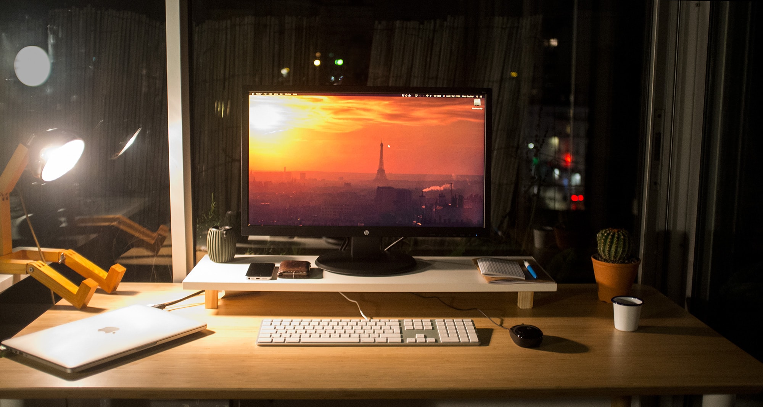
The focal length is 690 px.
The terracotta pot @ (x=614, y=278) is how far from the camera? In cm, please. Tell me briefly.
The range from the camera to the terracotta pot @ (x=614, y=278) is 152.9 cm.
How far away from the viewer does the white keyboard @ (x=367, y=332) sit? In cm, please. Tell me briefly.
The depth of the white keyboard @ (x=367, y=332) is 133.6 cm.
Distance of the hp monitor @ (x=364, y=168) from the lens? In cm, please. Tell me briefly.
Seen from the camera, the hp monitor @ (x=364, y=168) lies at a depth of 152.8 cm.
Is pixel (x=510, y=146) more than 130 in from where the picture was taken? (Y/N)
N
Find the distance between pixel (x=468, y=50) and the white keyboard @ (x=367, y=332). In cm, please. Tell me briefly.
Pixel (x=468, y=50) and the white keyboard @ (x=367, y=332) sit about 76.8 cm from each other.
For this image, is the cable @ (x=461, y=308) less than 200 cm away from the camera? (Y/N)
Y
